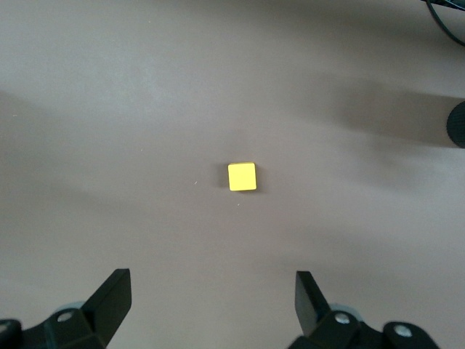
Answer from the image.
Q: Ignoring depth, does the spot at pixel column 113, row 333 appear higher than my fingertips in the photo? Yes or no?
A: No.
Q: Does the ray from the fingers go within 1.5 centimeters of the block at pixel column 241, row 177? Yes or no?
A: No.
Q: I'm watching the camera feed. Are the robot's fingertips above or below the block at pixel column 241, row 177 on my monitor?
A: Below.
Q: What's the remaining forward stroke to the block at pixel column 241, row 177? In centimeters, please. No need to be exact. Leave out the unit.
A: 37
